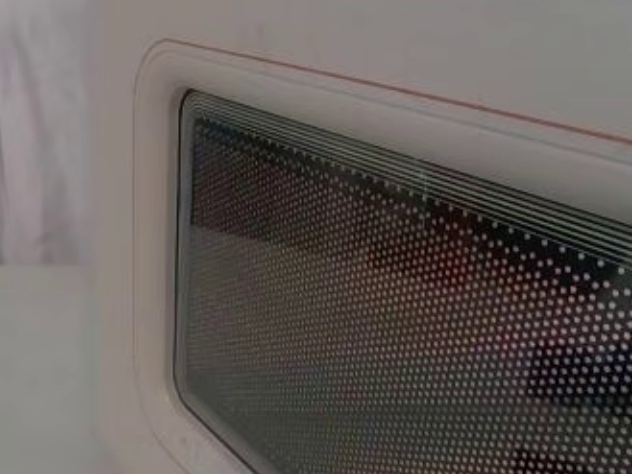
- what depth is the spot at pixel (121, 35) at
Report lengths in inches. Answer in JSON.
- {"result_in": 11.3}
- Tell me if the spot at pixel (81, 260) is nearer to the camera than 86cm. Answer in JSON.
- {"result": true}
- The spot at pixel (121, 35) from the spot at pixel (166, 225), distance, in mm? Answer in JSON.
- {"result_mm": 75}
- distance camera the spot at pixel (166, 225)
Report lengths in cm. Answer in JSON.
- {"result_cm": 29.3}
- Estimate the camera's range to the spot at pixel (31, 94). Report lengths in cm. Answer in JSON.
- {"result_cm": 62.6}
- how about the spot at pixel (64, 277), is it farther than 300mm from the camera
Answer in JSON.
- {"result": true}
